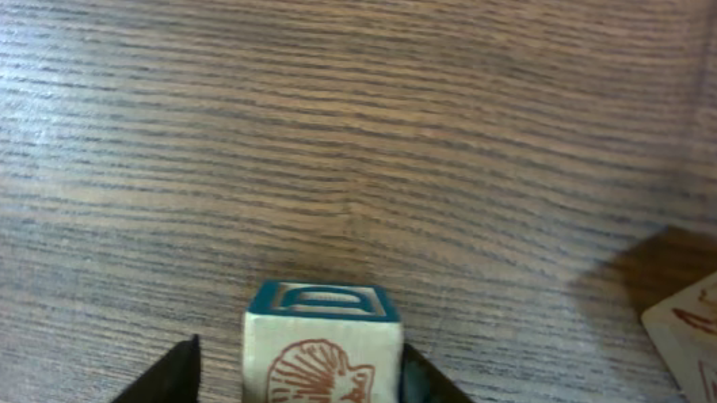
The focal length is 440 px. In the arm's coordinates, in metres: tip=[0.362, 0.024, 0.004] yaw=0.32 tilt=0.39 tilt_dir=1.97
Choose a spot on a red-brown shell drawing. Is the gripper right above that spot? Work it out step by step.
Red-brown shell drawing: pixel (319, 388)
Spot straight below the gripper: (294, 364)
Gap right in the picture ≈ 0.005 m
Gap up in the picture ≈ 0.002 m
Picture right, in the arm's axes = (cos(yaw), sin(yaw)) = (cos(0.32), sin(0.32)) = (0.949, 0.315)
Picture up, in the arm's axes = (-sin(yaw), cos(yaw)) = (-0.315, 0.949)
Move = gap right × picture right + gap up × picture up = 0.005 × (0.949, 0.315) + 0.002 × (-0.315, 0.949) = (0.004, 0.003) m
New position = tip + move = (0.362, 0.024) + (0.004, 0.003) = (0.366, 0.027) m
Length of the move = √(0.004² + 0.003²) = 0.005 m
Lined up (within 0.02 m)? 0.005 < 0.02, so yes
